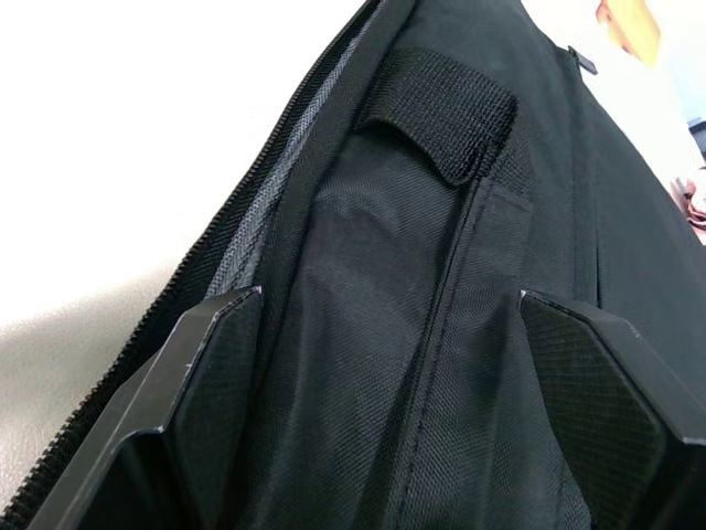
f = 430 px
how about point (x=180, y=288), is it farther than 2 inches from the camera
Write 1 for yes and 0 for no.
1
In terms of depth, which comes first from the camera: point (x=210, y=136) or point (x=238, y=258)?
Point (x=238, y=258).
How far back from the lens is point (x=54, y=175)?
3.8 inches.
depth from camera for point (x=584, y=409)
3.0 inches.
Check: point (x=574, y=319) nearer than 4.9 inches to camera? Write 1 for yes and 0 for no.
1
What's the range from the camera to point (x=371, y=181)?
4.6 inches.
